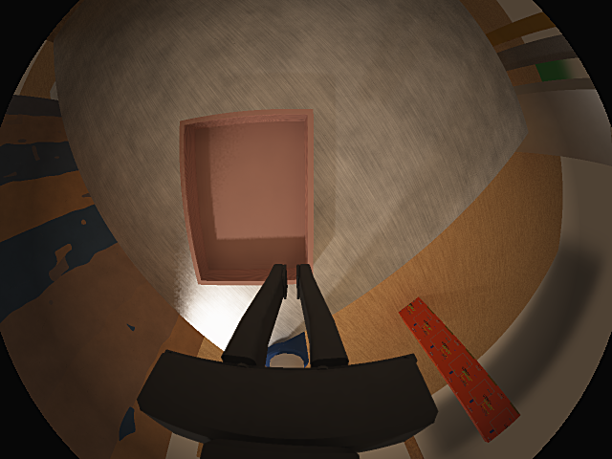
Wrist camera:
- lateral move to align with the tray @ (248, 193) (centimetres; positive means right): -6
- the tray @ (248, 193) observed depth (centimetres): 26
- the spot at (236, 266) left/right of gripper: left
- remaining gripper advance to the spot at (249, 132) (centimetres): 11
